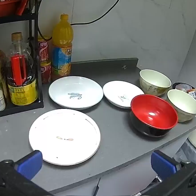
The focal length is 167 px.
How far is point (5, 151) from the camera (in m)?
0.412
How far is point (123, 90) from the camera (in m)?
0.697
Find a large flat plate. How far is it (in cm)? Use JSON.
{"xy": [64, 136], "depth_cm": 47.9}
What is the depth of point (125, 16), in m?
0.704
